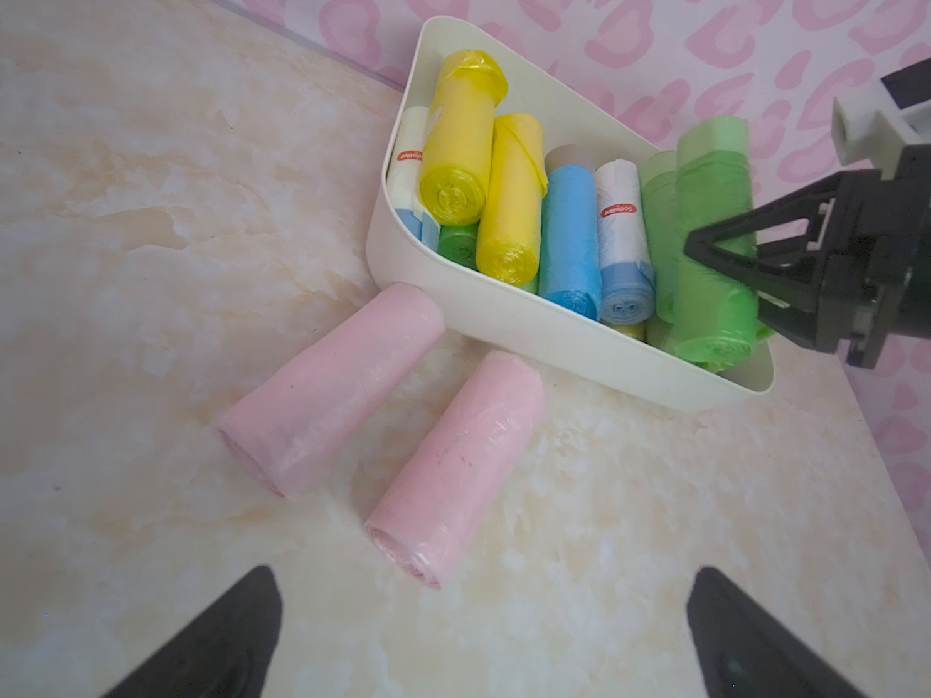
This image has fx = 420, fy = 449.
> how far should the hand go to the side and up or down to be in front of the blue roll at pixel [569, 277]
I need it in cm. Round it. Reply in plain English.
Lining the jaws up with the blue roll at pixel [569, 277] requires a translation of 6 centimeters to the right and 0 centimeters up.
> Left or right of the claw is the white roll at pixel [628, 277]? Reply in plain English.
With respect to the fingers, the white roll at pixel [628, 277] is located on the right.
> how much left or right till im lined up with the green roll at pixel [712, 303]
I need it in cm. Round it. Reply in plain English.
Laterally, the green roll at pixel [712, 303] lies away from the gripper tips by 13 centimeters to the right.
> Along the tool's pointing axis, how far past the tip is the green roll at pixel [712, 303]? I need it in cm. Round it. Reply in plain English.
The axial distance from the jaws to the green roll at pixel [712, 303] is 16 centimeters.
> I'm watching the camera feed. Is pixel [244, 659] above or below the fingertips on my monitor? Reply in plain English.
In the image, pixel [244, 659] is below the fingertips.
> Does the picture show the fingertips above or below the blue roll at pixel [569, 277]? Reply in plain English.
The fingertips appear below the blue roll at pixel [569, 277] in the picture.
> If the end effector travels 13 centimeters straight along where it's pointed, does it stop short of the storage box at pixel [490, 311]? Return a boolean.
True
